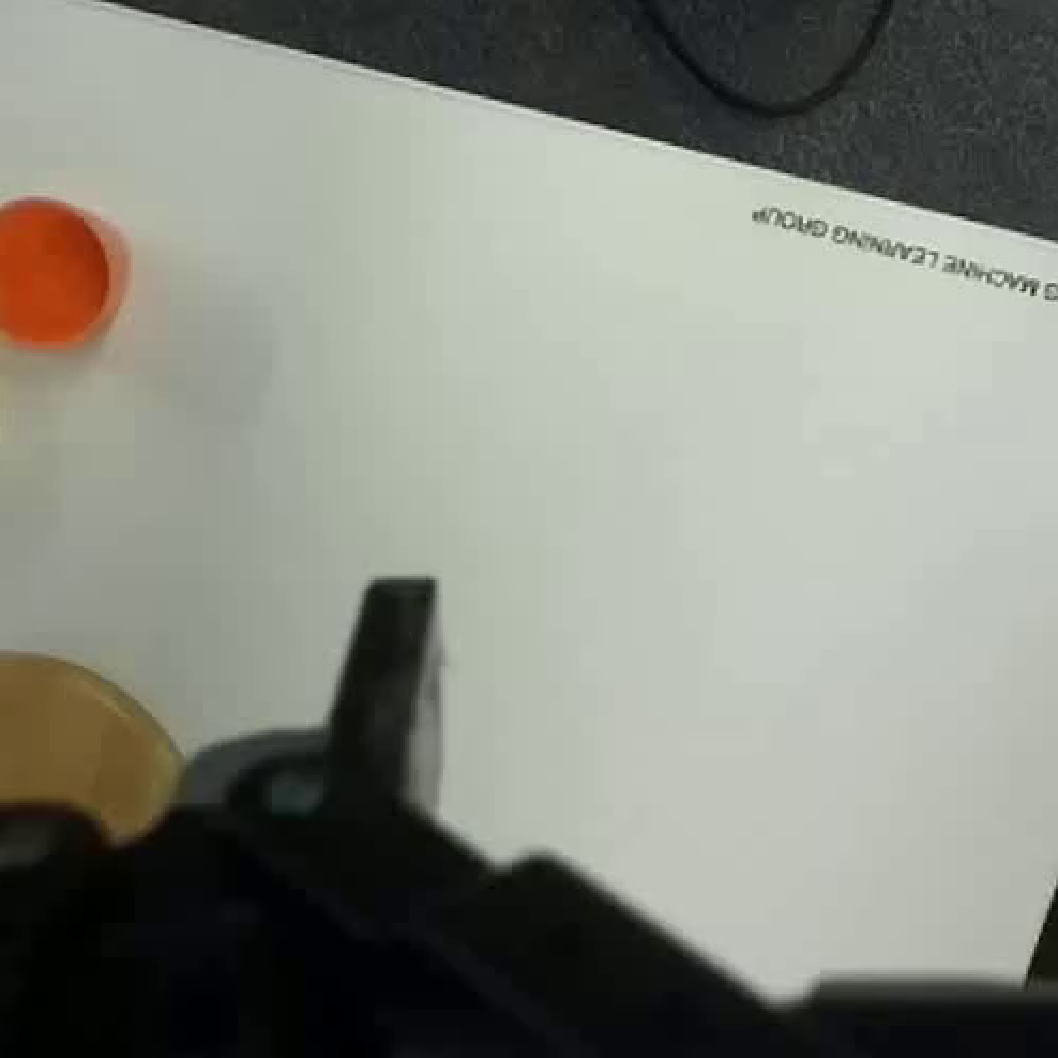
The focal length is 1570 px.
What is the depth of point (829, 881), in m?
0.67
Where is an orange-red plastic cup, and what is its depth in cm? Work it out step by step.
Pixel: (37, 258)
Edge pixels: (2, 207), (93, 336)
Apparent size = sqrt((93 - 2)**2 + (336 - 207)**2) = 158 px
Physical size ~ 6.2 cm
Depth = focal length * physical size / apparent size = 1570 * 6.2 / 158 = 61.6 cm
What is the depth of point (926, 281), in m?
0.62
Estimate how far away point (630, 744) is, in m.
0.66
